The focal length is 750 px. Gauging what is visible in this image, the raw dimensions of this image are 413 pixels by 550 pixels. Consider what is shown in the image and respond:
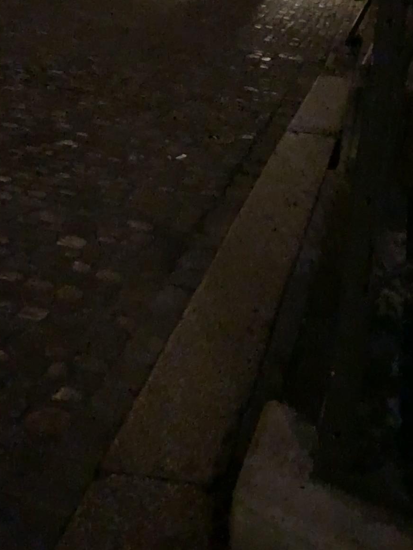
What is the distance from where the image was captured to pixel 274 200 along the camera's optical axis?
3.20 metres

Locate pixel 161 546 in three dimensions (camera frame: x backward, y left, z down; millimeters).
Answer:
(-1586, 89, 549)

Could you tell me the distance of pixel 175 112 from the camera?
174 inches

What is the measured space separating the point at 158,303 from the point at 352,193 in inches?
53.1

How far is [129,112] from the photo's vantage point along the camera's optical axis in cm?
430

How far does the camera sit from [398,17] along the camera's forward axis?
43.0 inches

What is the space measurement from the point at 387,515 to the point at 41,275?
1.56 metres

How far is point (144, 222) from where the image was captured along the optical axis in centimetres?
306

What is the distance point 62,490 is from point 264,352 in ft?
2.28

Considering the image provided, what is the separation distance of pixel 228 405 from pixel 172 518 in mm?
401

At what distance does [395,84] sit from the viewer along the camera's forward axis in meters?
1.16

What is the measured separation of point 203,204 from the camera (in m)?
3.30

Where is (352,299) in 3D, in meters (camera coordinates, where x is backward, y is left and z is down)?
(-1.30, -0.25, 0.04)

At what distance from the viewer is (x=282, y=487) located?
146 centimetres

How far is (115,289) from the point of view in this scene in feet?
8.43

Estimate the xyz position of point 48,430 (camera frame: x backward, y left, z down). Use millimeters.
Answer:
(-1956, 395, 388)
